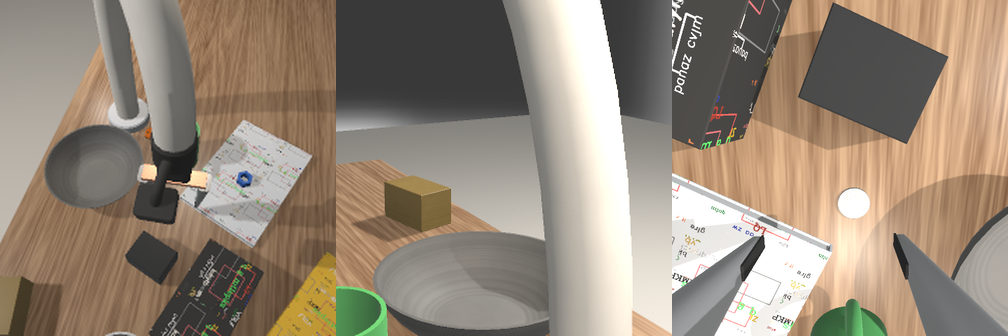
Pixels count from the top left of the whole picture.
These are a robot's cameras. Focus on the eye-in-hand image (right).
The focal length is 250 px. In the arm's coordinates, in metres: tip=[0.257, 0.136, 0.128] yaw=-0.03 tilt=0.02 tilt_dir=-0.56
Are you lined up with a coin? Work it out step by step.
Coin: pixel (853, 203)
Going straight down, the gripper lands at: (833, 196)
Error right in the picture ≈ 0.016 m
Error up in the picture ≈ -0.005 m
Picture right, in the arm's axes = (cos(yaw), sin(yaw)) = (cos(-0.03), sin(-0.03)) = (1.000, -0.030)
Picture up, in the arm's axes = (-sin(yaw), cos(yaw)) = (0.030, 1.000)
Move = error right × picture right + error up × picture up = 0.016 × (1.000, -0.030) + (-0.005) × (0.030, 1.000) = (0.016, -0.005) m
Target = tip + move = (0.257, 0.136) + (0.016, -0.005) = (0.273, 0.131) m
Distance to move = √(0.016² + (-0.005)²) = 0.017 m
Lined up (within 0.02 m)? 0.017 < 0.02, so yes
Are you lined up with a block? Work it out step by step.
Block: pixel (871, 74)
Going straight down, the gripper lands at: (833, 196)
Error right in the picture ≈ 0.024 m
Error up in the picture ≈ 0.082 m
Picture right, in the arm's axes = (cos(yaw), sin(yaw)) = (cos(-0.03), sin(-0.03)) = (1.000, -0.030)
Picture up, in the arm's axes = (-sin(yaw), cos(yaw)) = (0.030, 1.000)
Move = error right × picture right + error up × picture up = 0.024 × (1.000, -0.030) + 0.082 × (0.030, 1.000) = (0.026, 0.081) m
Target = tip + move = (0.257, 0.136) + (0.026, 0.081) = (0.283, 0.217) m
Distance to move = √(0.026² + 0.081²) = 0.085 m
Lined up (within 0.02 m)? 0.085 ≥ 0.02, so no
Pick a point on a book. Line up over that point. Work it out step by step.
Book: pixel (698, 235)
Going straight down, the gripper lands at: (833, 196)
Error right in the picture ≈ -0.099 m
Error up in the picture ≈ -0.024 m
Picture right, in the arm's axes = (cos(yaw), sin(yaw)) = (cos(-0.03), sin(-0.03)) = (1.000, -0.030)
Picture up, in the arm's axes = (-sin(yaw), cos(yaw)) = (0.030, 1.000)
Move = error right × picture right + error up × picture up = -0.099 × (1.000, -0.030) + (-0.024) × (0.030, 1.000) = (-0.100, -0.021) m
Target = tip + move = (0.257, 0.136) + (-0.100, -0.021) = (0.157, 0.115) m
Distance to move = √((-0.100)² + (-0.021)²) = 0.102 m
Lined up before moving (within 0.02 m)? 0.102 ≥ 0.02, so no
